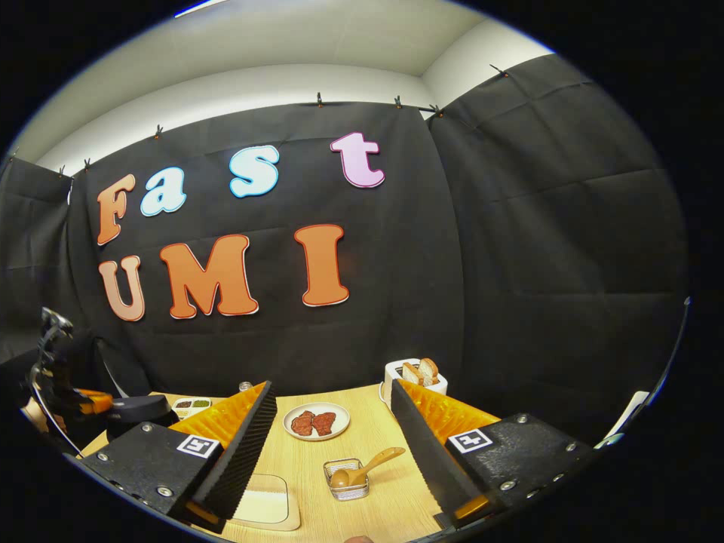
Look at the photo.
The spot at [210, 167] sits 67.9 cm from the camera.
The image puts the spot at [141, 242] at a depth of 62.0 cm.
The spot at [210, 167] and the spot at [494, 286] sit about 113.2 cm from each other.
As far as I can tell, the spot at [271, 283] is 75.2 cm from the camera.
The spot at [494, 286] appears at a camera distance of 77.3 cm.
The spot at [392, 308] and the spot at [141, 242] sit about 99.3 cm from each other.
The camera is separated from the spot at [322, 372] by 80.1 cm.
